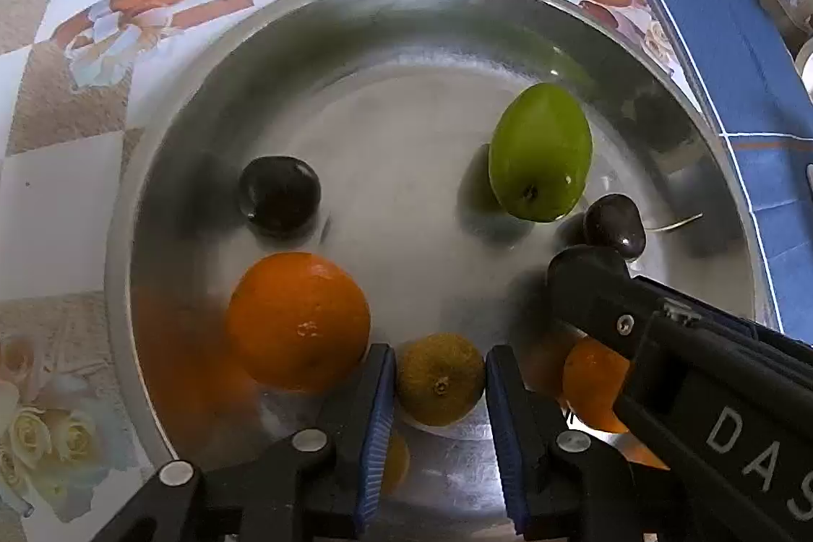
The horizontal direction the smooth oval green fruit at (541, 144) must move in the image to reach the small orange at (296, 313) is left.
Going from the steel bowl at (384, 78) to the small orange at (296, 313) in camera left/right, up/down and forward/back terms: 1 cm to the left, 8 cm down and 6 cm back.
the on-screen vertical direction for getting the small orange at (296, 313) to the smooth oval green fruit at (541, 144) is up
